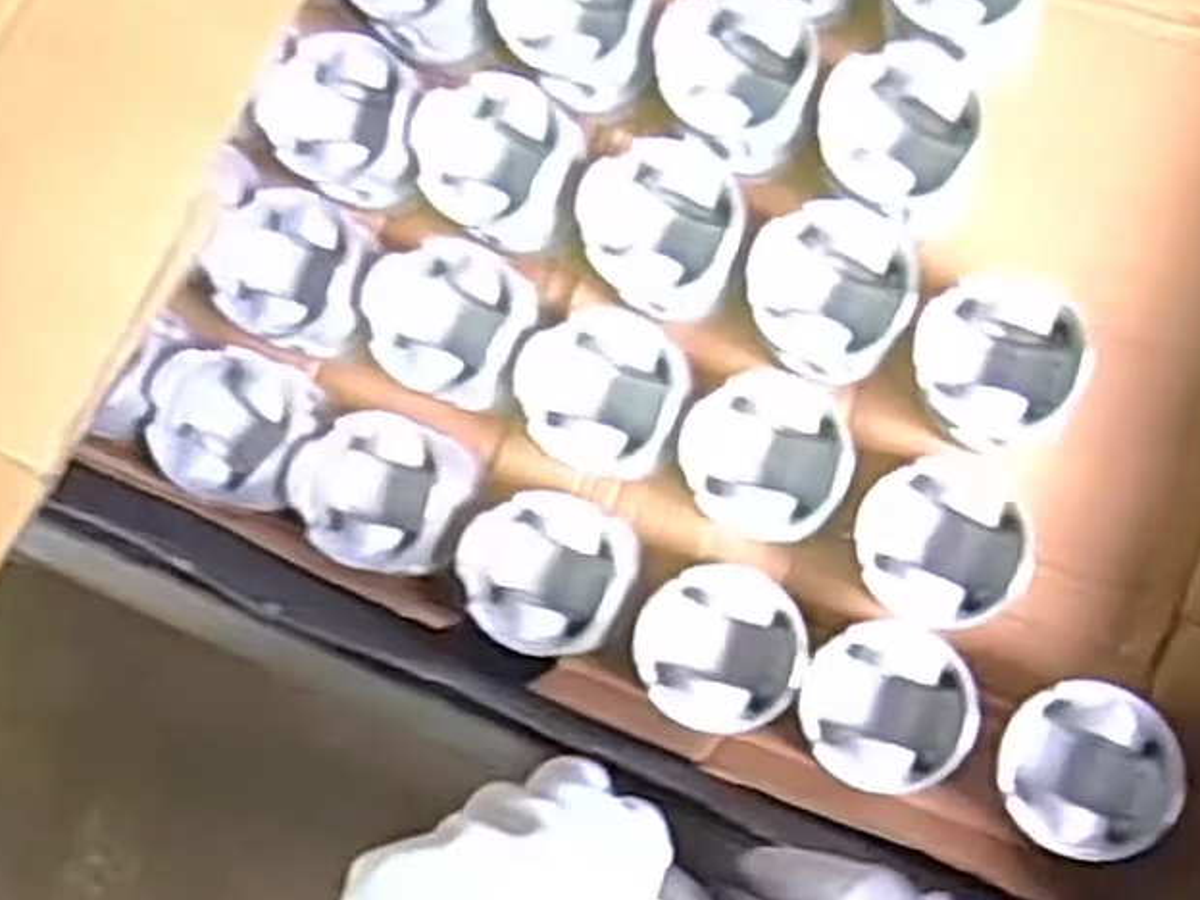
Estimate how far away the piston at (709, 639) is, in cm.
79.5
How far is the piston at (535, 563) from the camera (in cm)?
81.1
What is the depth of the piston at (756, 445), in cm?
80.4
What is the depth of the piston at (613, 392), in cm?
81.8
